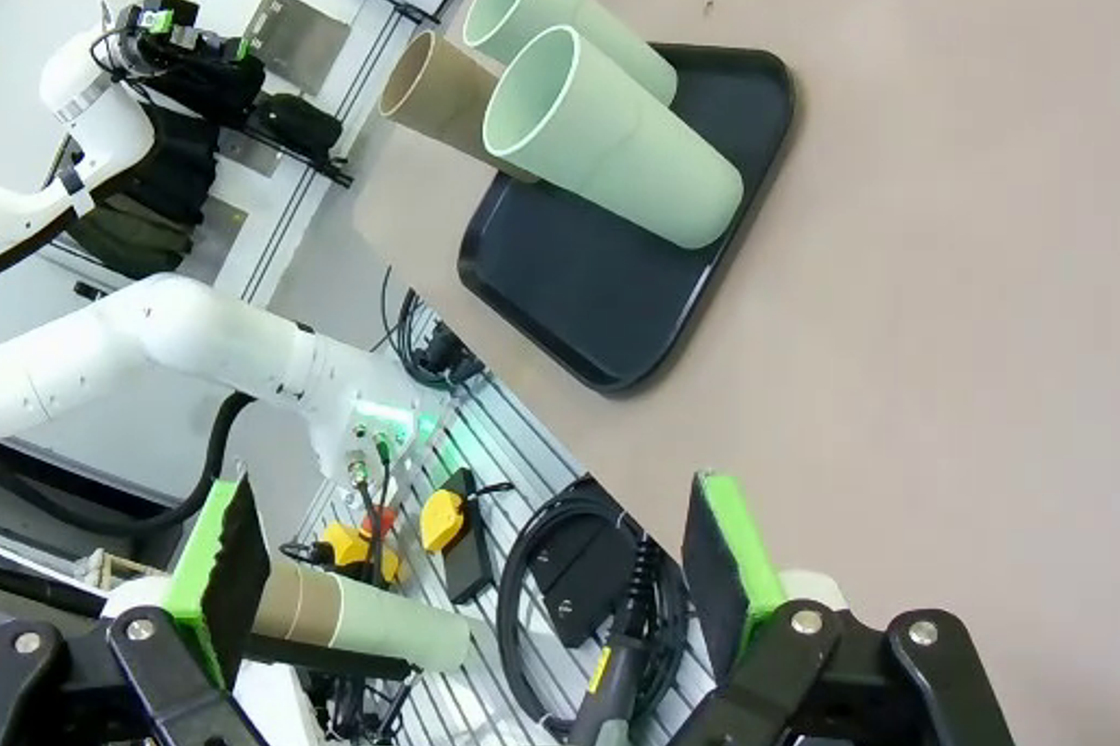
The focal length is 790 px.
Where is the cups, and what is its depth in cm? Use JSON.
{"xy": [616, 142], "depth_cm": 43.6}
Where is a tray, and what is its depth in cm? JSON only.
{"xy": [625, 270], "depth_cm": 57.2}
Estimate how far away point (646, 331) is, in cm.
52.4
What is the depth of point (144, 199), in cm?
374.7
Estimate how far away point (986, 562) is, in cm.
27.2
